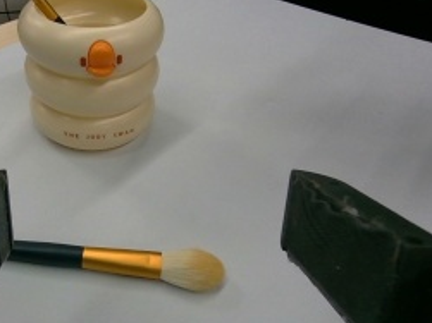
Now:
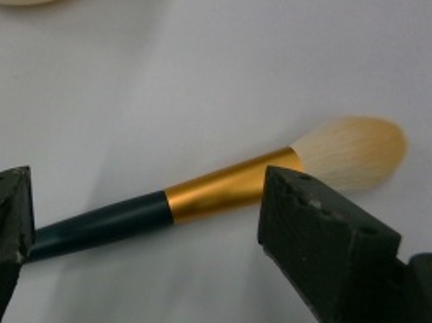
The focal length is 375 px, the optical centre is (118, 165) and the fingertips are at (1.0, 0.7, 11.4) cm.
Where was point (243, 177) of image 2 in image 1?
[129, 256]
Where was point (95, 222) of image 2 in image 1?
[39, 246]
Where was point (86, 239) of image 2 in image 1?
[30, 254]
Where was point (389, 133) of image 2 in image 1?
[214, 261]
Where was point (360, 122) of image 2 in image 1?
[199, 250]
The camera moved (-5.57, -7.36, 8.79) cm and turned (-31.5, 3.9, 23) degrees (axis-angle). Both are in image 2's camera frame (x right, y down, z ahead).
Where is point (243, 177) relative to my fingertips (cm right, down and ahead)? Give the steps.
In image 1: (129, 256)
Lens distortion: small
Without the rotation = (129, 256) rotated by (31.5, -3.9, -23) degrees = (96, 43)
Disparity in x = 96 - 243 = -147 px
Pixels from centre = 96 - 118 = -22 px
Depth = (focal length * move right - pixels from centre * move ahead) / disparity = (375 * (-5.57) - (-22) * 8.79) / (-147) = (-2088.75 - (-193.38)) / (-147) = -1895.37 / (-147) = 12.9 cm
Right of the camera = (x - centre x) * depth / focal length = (243 - 118) * 12.9 / 375 = 4.3 cm
Down from the camera = (y - centre y) * depth / focal length = (177 - 165) * 12.9 / 375 = 0.4 cm
From the fingertips = (right, down, depth) - fingertips = (4.3, 0.4, 12.9) - (1.0, 0.7, 11.4) = (3.3, -0.3, 1.5) cm
Between the fingers? no
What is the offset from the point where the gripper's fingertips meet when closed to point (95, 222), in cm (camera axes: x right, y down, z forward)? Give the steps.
In image 1: (39, 246)
Lens distortion: small
Without the rotation = (39, 246) rotated by (31.5, -3.9, -23) degrees = (8, 71)
Disparity in y = 71 - 222 = -151 px
Pixels from centre = 71 - 165 = -94 px
Depth = (focal length * move down - pixels from centre * move ahead) / disparity = (375 * (-7.36) - (-94) * 8.79) / (-151) = (-2760 - (-826.26)) / (-151) = -1933.74 / (-151) = 12.8 cm
Right of the camera = (x - centre x) * depth / focal length = (95 - 118) * 12.8 / 375 = -0.8 cm
Down from the camera = (y - centre y) * depth / focal length = (222 - 165) * 12.8 / 375 = 1.9 cm
From the fingertips = (right, down, depth) - fingertips = (-0.8, 1.9, 12.8) - (1.0, 0.7, 11.4) = (-1.8, 1.2, 1.4) cm
Between the fingers? maybe
